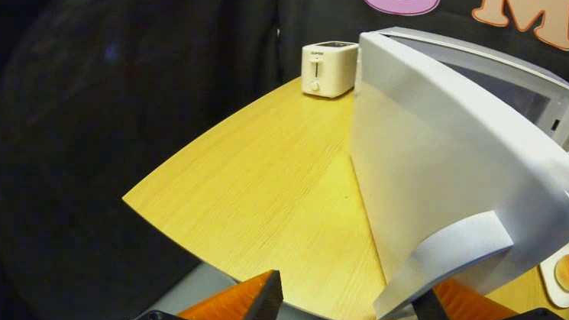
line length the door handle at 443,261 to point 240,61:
881 mm
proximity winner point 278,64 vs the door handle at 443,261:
the door handle at 443,261
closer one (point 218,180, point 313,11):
point 218,180
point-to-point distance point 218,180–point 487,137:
390 mm
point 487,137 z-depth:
79 mm
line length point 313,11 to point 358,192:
765 mm
